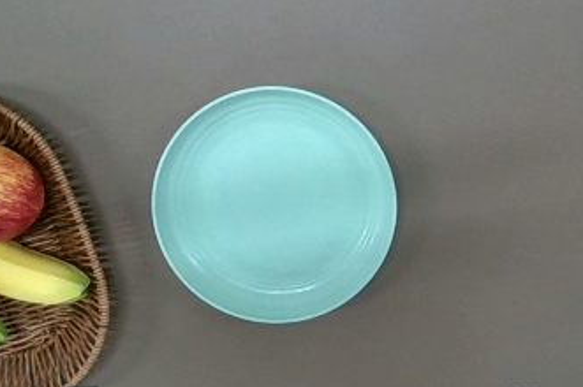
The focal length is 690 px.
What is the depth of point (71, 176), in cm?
57.1
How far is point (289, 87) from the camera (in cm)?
55.9
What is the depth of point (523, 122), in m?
0.566
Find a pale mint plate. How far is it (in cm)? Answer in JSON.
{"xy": [275, 201], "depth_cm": 57.2}
